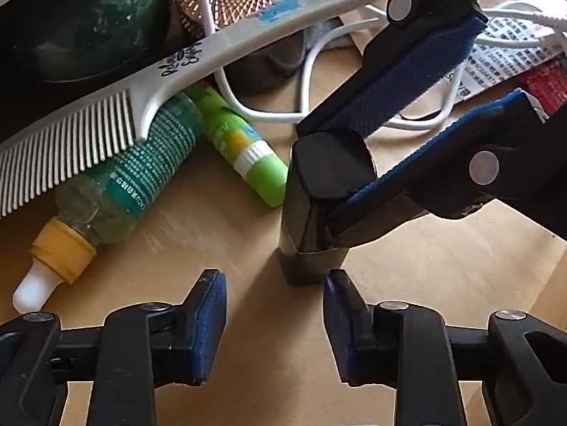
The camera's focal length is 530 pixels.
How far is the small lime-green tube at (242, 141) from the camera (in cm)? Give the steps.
Real span: about 1.6 cm
Endpoints: (223, 159), (255, 130)
Span in pixels = sqrt((255 - 223)^2 + (159 - 130)^2) = 43 px
Distance from the camera = focal length * real span / span in pixels = 530 * 1.6 / 43 = 19.7 cm
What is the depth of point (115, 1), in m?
0.200
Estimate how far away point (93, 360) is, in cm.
9.3
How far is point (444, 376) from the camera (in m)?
0.077
